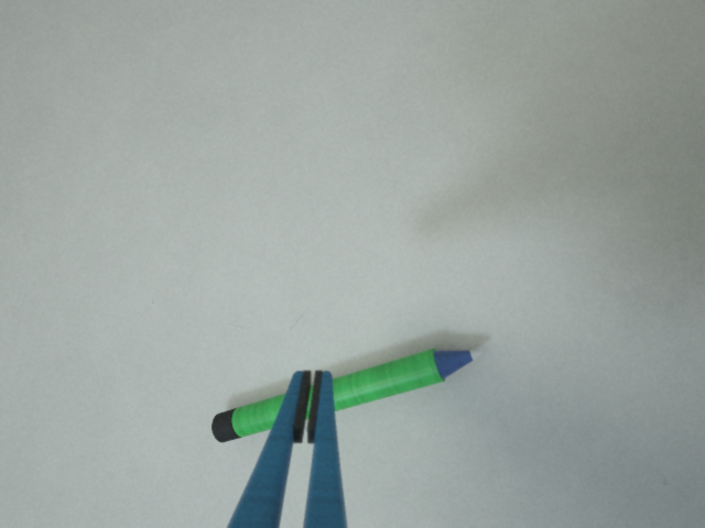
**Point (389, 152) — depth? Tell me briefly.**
Approximately 16.8 cm.

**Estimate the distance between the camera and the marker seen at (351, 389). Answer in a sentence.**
Its depth is about 15.0 cm.

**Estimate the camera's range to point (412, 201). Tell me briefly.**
Approximately 16.3 cm.

